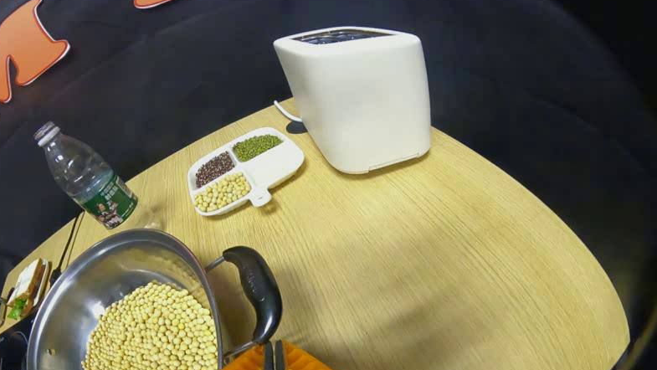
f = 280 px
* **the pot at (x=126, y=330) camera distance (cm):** 16.9
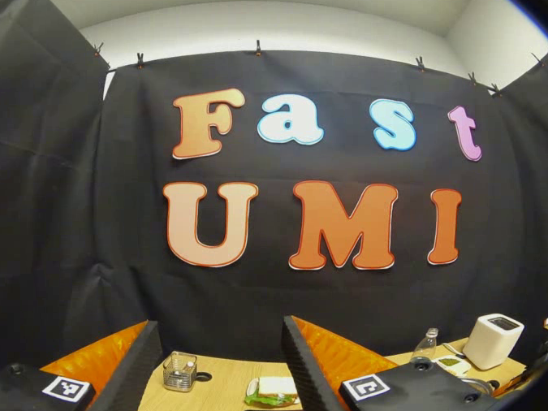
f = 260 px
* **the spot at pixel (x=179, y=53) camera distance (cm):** 102.2
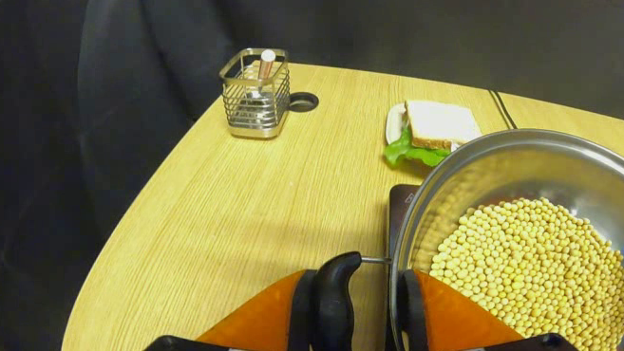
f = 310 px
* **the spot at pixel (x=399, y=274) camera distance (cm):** 13.4
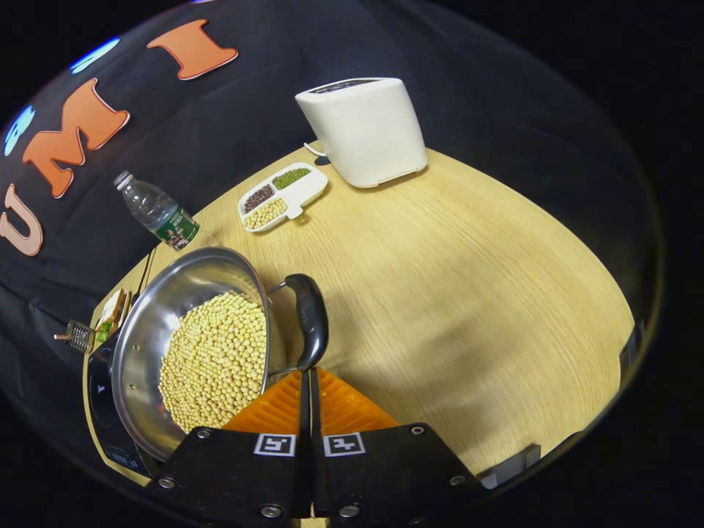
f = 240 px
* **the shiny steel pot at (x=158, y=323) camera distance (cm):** 22.3
